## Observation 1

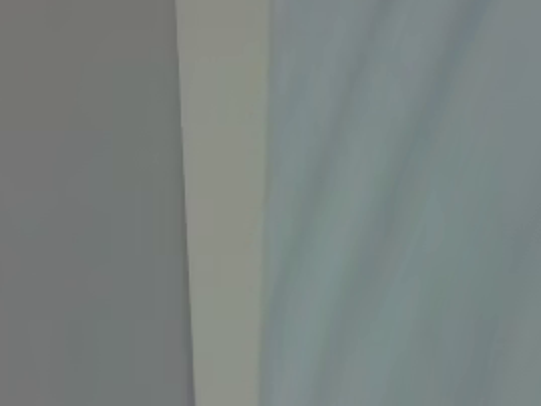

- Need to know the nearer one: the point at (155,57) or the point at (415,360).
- The point at (415,360)
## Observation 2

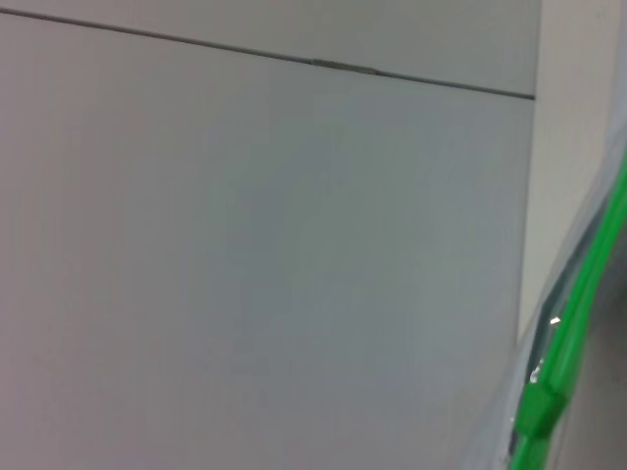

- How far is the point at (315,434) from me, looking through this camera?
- 39.6 centimetres
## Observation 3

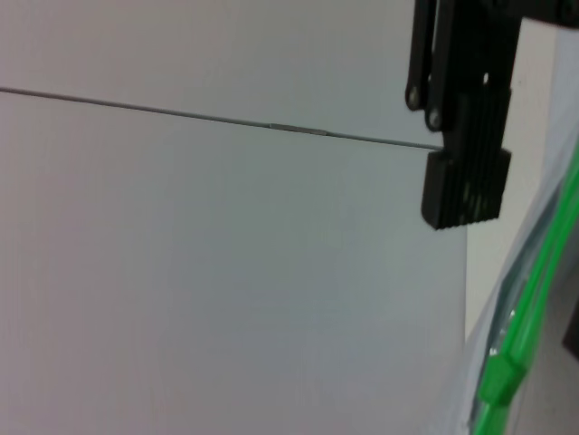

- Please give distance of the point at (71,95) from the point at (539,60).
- 32.8 centimetres
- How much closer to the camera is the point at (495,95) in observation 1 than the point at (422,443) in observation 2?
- 11.8 centimetres
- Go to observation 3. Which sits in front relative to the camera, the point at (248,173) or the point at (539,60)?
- The point at (539,60)
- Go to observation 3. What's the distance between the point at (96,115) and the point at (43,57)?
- 5.9 centimetres
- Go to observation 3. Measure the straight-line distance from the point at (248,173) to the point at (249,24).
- 11.9 centimetres
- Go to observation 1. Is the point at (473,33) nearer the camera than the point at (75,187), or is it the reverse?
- The point at (473,33)
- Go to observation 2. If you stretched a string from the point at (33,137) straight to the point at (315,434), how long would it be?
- 26.8 centimetres
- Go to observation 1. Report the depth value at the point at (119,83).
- 41.0 centimetres
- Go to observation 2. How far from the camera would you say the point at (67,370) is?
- 38.0 centimetres
